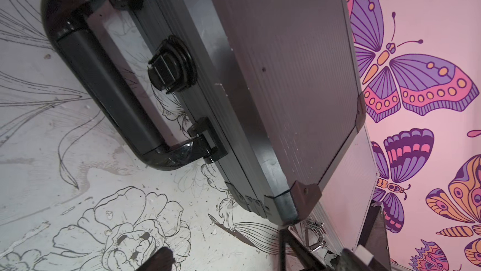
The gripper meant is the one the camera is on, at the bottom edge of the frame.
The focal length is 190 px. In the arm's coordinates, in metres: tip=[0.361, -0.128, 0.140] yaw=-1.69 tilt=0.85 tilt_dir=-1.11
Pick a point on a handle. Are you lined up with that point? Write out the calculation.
Handle: at (67, 8)
Where the gripper would land if lowered vertically: (168, 202)
Gap right in the image ~ -0.067 m
Gap up in the image ~ 0.138 m
Image right, in the arm's axes = (cos(yaw), sin(yaw)) = (cos(-1.69), sin(-1.69)) = (-0.119, -0.993)
Image up, in the arm's axes = (-sin(yaw), cos(yaw)) = (0.993, -0.119)
Move = gap right * image right + gap up * image up = -0.067 * (-0.119, -0.993) + 0.138 * (0.993, -0.119) = (0.145, 0.050) m
Target = tip + move = (0.361, -0.128) + (0.145, 0.050) = (0.506, -0.078) m
Length of the move = sqrt(0.145**2 + 0.050**2) = 0.153 m
Lined up (within 0.02 m)? 0.153 >= 0.02, so no
